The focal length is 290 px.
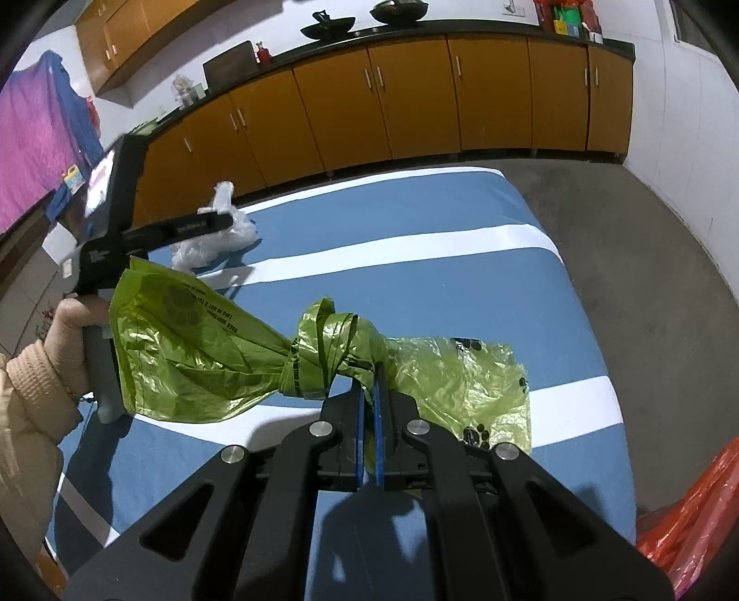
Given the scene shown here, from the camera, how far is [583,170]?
44.63 inches

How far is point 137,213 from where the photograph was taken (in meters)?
1.301

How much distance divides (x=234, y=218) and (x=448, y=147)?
1.401 meters

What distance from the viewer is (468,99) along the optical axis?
108.3 centimetres

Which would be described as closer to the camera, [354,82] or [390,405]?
[390,405]

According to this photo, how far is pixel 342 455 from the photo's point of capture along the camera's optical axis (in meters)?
0.069

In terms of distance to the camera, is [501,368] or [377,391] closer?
[377,391]

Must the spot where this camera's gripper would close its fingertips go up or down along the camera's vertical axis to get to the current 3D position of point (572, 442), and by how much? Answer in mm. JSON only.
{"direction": "down", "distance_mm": 30}

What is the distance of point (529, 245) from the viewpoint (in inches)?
7.27

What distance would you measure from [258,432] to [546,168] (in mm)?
1660

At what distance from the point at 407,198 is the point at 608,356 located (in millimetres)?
716

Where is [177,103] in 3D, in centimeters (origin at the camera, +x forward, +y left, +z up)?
(146.1, 153.8, 157.7)

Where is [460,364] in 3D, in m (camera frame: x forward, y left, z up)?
(0.128, -0.043, -0.030)

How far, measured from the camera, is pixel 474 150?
4.520 feet

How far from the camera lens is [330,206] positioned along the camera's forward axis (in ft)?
0.923

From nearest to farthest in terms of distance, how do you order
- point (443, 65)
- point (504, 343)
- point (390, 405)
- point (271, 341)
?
point (390, 405) < point (271, 341) < point (504, 343) < point (443, 65)

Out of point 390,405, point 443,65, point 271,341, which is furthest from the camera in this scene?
point 443,65

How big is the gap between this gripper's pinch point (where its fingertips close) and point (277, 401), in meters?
0.060

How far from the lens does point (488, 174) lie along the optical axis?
0.267 meters

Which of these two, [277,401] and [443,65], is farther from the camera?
[443,65]

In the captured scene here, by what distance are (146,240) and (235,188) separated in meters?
1.777

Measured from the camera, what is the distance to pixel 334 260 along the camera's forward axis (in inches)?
8.64

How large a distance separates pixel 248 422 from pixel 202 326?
0.077 meters

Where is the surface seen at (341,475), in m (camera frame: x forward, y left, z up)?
(0.063, 0.007, -0.044)

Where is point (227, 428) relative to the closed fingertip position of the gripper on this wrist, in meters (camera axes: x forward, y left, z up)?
(0.013, 0.086, -0.039)

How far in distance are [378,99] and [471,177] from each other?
123.1 centimetres

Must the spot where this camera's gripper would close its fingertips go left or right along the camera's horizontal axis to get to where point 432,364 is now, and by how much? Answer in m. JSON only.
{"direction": "right", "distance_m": 0.028}
